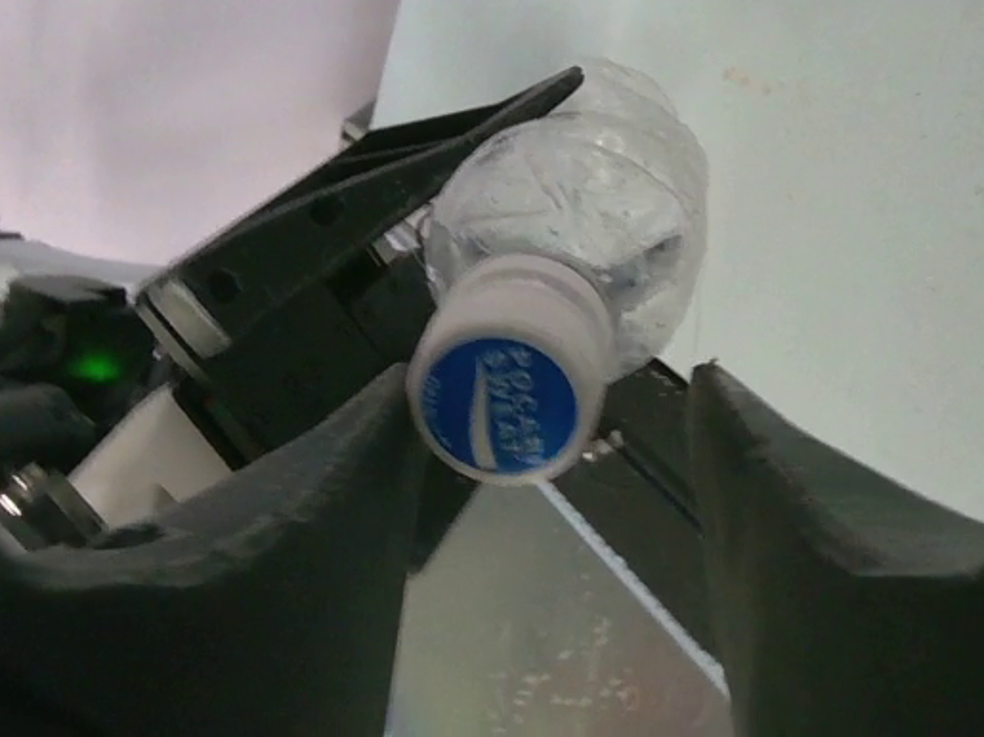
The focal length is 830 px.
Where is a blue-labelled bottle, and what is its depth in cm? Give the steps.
Pixel: (566, 226)
Edge pixels: (444, 191), (656, 354)
Size in the image = sqrt((656 - 444)**2 + (354 - 191)**2) = 267 px
Physical size ~ 5.4 cm
Depth = focal length * physical size / size in the image = 830 * 5.4 / 267 = 16.8 cm
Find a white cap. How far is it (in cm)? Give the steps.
Pixel: (514, 350)
Edge pixels: (428, 326), (599, 412)
Size in the image = sqrt((599 - 428)**2 + (412 - 326)**2) = 191 px
Physical size ~ 2.9 cm
Depth = focal length * physical size / size in the image = 830 * 2.9 / 191 = 12.6 cm
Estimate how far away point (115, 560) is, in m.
0.06
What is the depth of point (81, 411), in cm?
23.8
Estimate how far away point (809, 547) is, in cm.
7.6
